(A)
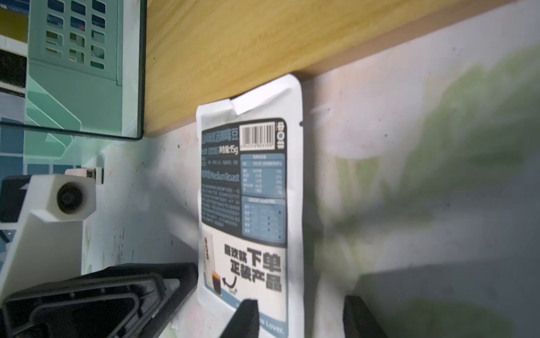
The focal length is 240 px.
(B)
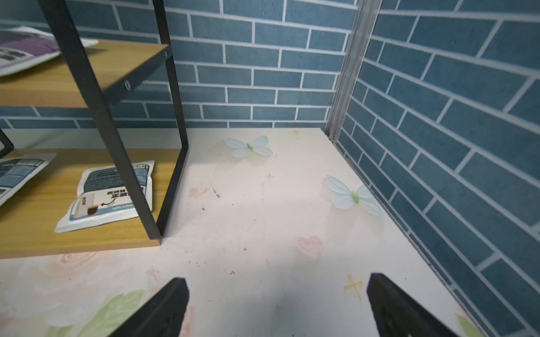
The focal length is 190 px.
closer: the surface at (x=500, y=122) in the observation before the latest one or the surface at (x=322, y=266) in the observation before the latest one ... surface at (x=500, y=122) in the observation before the latest one
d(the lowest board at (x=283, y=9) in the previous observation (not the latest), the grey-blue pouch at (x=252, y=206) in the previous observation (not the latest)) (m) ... 0.09
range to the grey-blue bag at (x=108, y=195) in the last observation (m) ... 0.26
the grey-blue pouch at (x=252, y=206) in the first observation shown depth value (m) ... 0.13
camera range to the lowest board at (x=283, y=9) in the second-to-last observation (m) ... 0.11
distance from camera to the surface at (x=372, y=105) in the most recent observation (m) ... 0.44
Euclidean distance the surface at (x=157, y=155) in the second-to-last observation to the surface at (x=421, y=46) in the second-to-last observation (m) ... 0.25
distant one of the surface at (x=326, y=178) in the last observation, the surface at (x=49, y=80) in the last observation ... surface at (x=326, y=178) in the last observation
